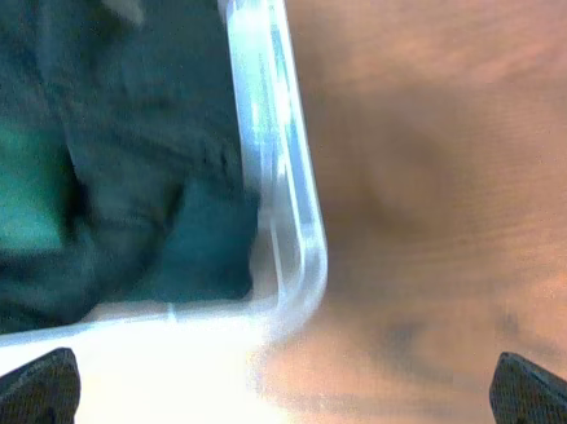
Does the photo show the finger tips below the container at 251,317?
yes
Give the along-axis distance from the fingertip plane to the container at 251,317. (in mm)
about 157 mm
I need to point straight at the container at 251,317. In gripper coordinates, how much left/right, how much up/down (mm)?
22 mm to the left; 96 mm down
